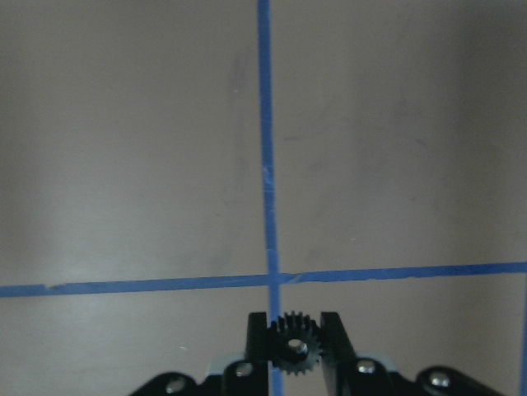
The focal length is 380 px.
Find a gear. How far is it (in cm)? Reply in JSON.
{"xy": [293, 333], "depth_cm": 13.7}
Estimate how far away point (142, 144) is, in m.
0.308
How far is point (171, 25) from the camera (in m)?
0.297
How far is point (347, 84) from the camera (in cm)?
31.3
